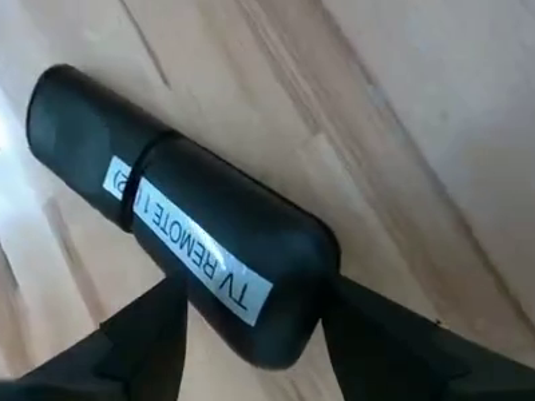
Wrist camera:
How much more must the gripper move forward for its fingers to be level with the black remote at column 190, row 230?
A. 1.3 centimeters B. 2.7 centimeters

A.

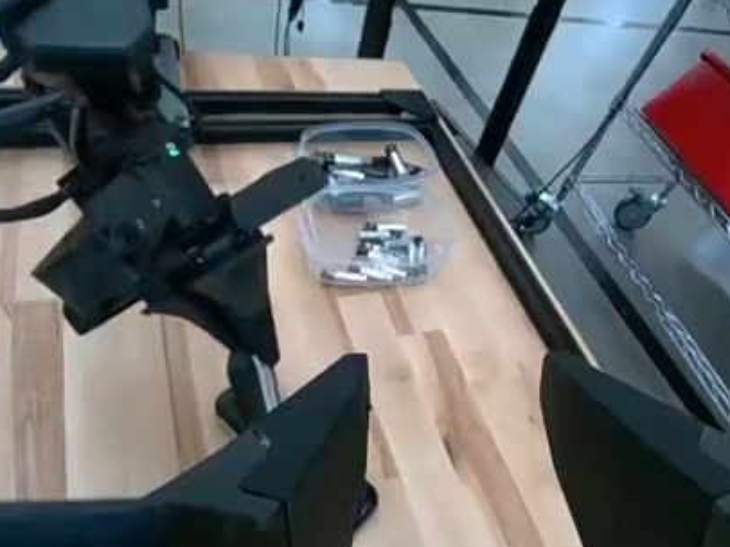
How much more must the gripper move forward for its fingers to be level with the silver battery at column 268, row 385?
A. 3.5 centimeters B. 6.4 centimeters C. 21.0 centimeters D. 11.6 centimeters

C.

